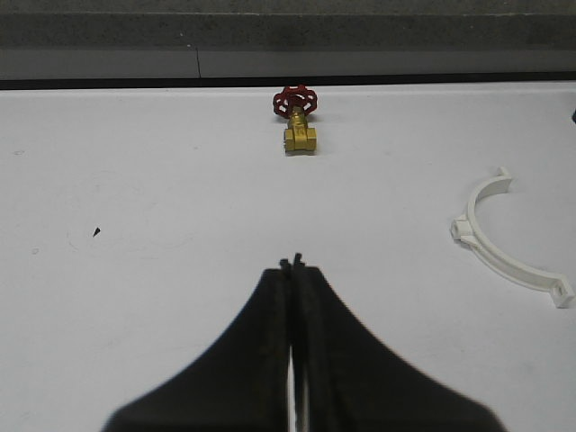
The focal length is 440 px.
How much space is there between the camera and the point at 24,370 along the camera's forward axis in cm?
31.8

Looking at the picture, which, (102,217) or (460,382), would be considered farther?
(102,217)

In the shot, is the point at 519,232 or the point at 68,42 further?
the point at 68,42

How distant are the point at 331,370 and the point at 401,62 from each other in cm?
55.7

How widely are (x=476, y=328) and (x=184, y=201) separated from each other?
0.283 m

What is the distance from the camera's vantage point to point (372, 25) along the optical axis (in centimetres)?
51.9

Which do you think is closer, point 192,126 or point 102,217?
point 102,217

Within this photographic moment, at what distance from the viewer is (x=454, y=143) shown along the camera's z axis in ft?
1.669

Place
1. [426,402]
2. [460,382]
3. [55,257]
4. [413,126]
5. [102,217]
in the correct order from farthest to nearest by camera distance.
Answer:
[413,126] > [102,217] > [55,257] > [460,382] > [426,402]

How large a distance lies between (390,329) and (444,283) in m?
0.068

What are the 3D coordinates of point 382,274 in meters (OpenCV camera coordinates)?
(0.082, 0.068, 0.383)

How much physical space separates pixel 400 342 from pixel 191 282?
0.577ft

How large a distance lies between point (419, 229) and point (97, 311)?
290 millimetres

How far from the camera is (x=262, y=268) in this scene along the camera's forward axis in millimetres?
383

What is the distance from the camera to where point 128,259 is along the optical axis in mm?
385

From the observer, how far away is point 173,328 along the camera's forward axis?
1.126 ft

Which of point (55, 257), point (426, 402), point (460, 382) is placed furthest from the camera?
point (55, 257)

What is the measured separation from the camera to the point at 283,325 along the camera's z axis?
3.59 inches

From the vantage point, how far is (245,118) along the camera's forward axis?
529 mm

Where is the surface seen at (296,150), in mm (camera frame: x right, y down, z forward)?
(9, -51, 491)

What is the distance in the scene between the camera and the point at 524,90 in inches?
23.11

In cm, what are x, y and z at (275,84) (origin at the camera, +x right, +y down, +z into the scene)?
(-1.7, -14.7, 58.0)

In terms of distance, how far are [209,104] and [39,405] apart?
1.178ft
